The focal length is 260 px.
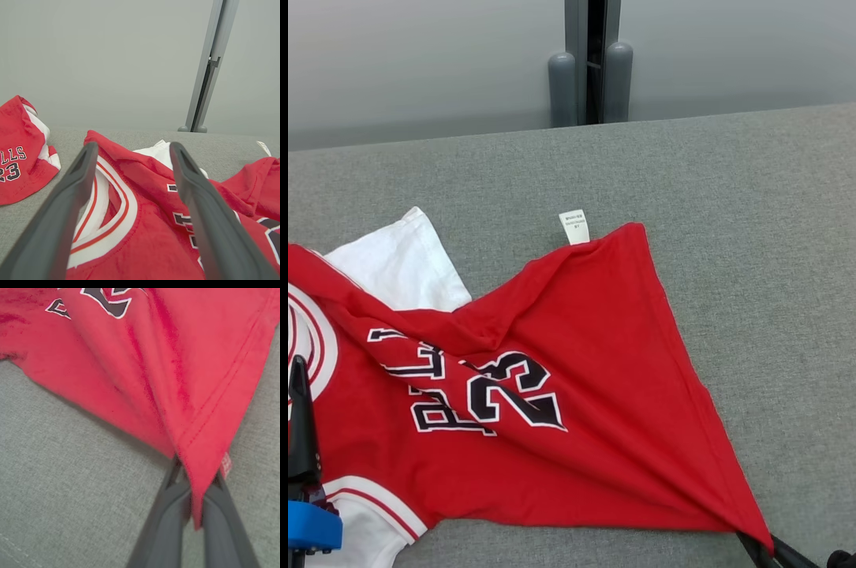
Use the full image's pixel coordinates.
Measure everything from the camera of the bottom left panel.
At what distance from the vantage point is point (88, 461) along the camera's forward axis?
0.168 m

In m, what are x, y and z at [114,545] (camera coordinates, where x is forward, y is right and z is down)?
(0.130, -0.013, 0.060)

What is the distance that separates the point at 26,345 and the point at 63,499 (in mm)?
161

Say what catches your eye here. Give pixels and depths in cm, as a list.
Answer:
- garment [156,345]: 18.2 cm

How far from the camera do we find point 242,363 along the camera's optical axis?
16.4 centimetres

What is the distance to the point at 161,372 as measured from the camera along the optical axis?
16.2cm

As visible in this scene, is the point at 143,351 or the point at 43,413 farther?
the point at 43,413

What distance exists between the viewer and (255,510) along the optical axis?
116mm

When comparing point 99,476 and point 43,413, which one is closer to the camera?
point 99,476

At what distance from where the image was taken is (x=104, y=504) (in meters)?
0.147

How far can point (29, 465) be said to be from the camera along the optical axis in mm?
181

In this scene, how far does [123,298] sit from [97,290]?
0.023m

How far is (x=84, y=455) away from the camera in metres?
0.173

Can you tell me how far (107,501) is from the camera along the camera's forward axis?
0.482 feet

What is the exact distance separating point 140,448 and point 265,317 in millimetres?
147

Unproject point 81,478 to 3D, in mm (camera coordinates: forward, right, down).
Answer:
(163, -35, 31)
